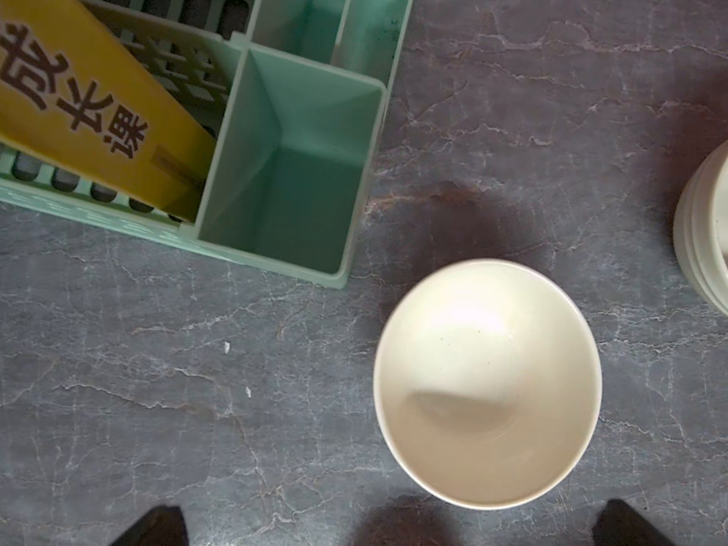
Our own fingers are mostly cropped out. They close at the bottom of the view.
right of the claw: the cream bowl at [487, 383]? yes
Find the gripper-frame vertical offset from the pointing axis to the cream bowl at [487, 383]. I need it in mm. down by 84
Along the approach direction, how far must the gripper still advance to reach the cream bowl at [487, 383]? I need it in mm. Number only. 146
